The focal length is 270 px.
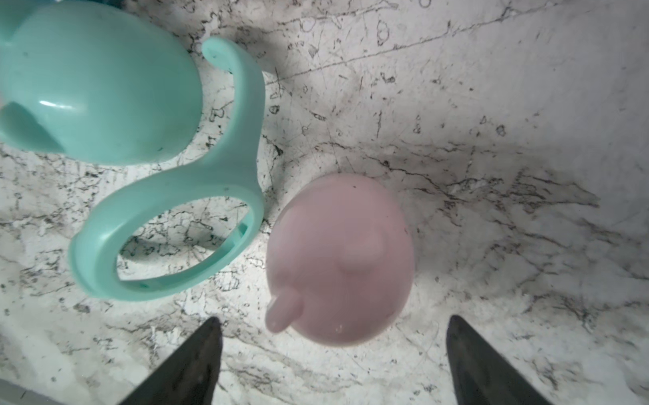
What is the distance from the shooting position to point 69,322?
18.1 centimetres

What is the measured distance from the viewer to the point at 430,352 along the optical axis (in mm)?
150

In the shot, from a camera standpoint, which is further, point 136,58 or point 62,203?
point 62,203

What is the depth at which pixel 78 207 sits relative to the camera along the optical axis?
16.4 centimetres

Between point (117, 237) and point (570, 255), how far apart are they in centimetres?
19.2

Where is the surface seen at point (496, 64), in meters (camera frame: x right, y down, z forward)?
(0.080, -0.060, 0.117)

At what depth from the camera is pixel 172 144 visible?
137mm

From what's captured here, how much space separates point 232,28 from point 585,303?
21.8 centimetres

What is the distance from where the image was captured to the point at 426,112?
4.95 inches

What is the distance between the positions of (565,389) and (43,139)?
0.260 meters

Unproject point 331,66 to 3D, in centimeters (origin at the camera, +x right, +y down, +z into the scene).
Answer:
(0.3, -6.3, 12.8)

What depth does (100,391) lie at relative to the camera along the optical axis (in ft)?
0.619

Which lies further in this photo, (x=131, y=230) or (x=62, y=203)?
(x=62, y=203)

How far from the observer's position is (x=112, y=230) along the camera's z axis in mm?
89

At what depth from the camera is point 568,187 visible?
12.3 centimetres

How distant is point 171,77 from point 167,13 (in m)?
0.043

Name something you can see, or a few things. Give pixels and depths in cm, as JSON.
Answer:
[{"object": "mint handle", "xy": [192, 219], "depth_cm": 15.6}, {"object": "loose mint cap", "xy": [93, 82], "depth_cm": 10.1}, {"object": "pink cap", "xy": [341, 260], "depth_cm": 9.3}]

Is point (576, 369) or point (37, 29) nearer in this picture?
point (37, 29)
